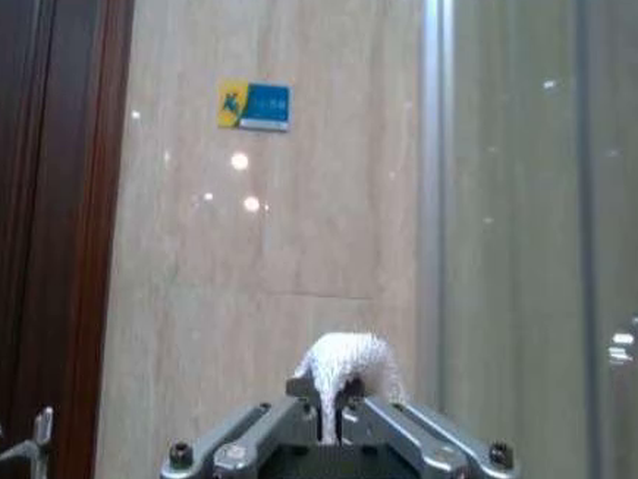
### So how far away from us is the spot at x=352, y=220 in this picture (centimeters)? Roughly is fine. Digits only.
83

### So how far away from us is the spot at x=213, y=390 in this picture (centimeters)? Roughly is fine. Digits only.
78

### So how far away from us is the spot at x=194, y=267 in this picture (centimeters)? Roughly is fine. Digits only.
80

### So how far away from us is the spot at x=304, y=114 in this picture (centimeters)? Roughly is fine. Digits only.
85

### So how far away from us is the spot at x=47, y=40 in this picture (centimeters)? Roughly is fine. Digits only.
92

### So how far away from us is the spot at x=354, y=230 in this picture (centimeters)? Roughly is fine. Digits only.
83

